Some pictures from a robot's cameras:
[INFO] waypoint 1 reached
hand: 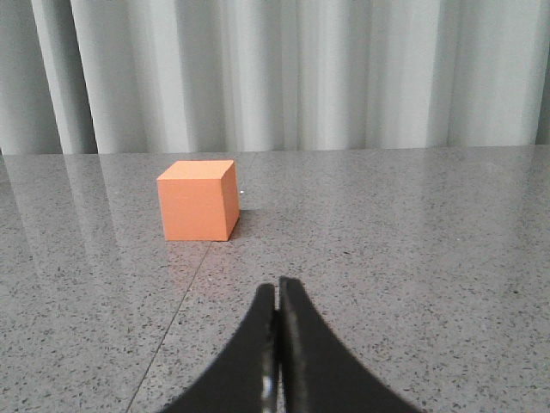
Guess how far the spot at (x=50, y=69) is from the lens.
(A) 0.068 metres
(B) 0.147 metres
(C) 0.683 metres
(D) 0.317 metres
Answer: C
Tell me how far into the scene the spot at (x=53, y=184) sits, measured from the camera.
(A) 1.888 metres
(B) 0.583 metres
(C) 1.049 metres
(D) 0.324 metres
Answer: B
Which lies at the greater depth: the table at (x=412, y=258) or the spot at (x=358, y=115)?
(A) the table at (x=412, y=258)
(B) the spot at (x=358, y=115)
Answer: B
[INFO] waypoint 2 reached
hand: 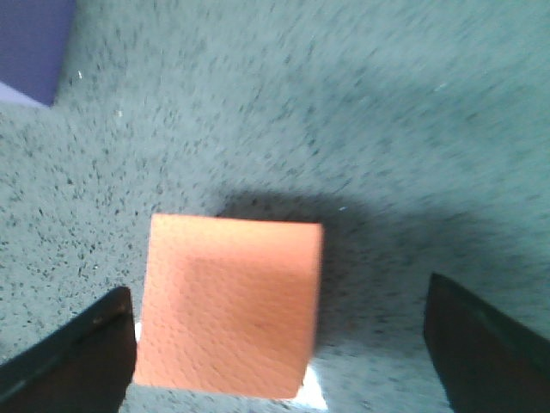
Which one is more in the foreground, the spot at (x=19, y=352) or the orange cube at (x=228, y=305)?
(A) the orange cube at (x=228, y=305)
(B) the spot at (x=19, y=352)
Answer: A
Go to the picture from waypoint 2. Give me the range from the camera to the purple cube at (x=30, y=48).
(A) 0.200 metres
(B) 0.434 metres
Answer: A
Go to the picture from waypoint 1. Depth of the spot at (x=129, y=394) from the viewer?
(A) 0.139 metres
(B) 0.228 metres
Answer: B
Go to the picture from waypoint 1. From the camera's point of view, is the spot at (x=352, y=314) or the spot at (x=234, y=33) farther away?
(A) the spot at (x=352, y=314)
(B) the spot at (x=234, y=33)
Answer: B
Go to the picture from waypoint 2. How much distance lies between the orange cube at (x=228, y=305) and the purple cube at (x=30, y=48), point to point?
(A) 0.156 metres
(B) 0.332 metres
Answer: A
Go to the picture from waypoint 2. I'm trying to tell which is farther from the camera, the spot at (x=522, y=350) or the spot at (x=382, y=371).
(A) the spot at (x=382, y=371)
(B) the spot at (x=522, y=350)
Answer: A
